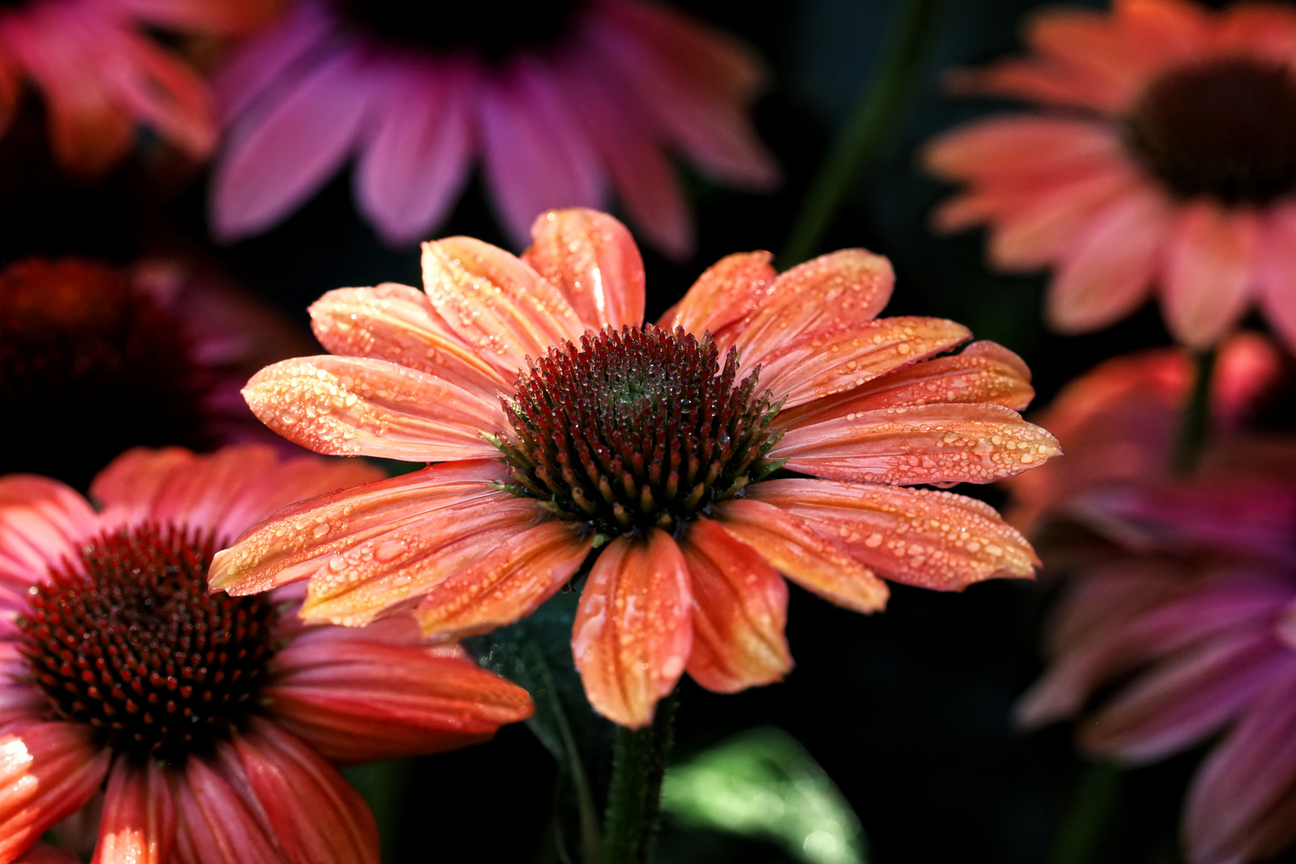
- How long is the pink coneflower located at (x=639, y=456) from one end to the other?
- 3 inches
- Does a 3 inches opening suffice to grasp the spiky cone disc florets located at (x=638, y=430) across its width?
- yes
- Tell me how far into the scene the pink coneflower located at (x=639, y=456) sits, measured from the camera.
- 9 inches
